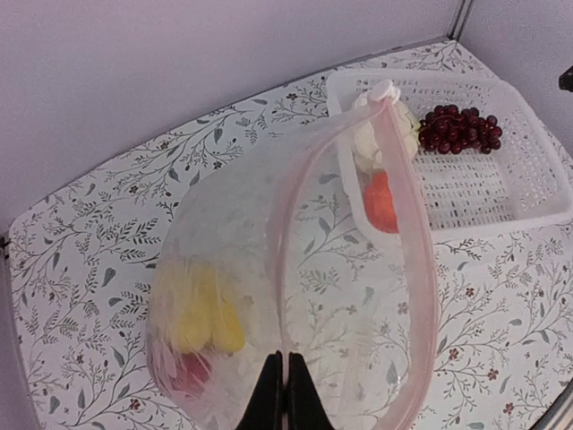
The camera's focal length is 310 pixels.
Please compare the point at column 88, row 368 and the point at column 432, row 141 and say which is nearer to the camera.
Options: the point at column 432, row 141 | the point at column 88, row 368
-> the point at column 88, row 368
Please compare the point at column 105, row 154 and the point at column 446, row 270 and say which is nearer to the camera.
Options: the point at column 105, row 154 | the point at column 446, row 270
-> the point at column 446, row 270
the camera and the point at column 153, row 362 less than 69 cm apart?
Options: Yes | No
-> Yes
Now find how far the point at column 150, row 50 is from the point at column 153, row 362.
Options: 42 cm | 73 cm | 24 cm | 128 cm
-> 42 cm
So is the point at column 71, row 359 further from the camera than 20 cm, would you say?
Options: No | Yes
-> Yes
